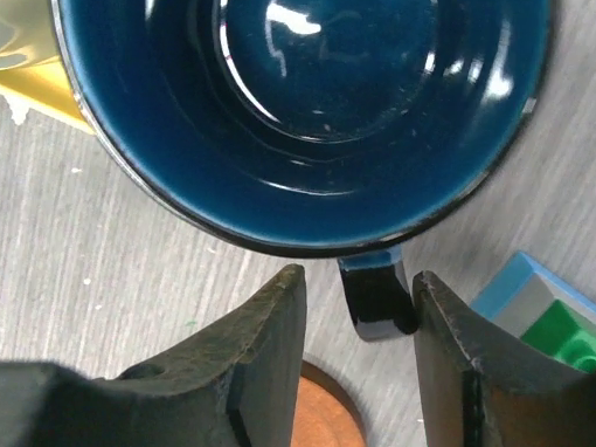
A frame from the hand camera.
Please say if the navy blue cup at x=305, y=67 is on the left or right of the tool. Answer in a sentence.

From the hand's current position, the navy blue cup is to the left.

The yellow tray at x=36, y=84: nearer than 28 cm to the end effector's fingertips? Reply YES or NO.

YES

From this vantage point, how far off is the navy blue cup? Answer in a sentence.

Looking through the camera, the navy blue cup is about 15.9 cm away.

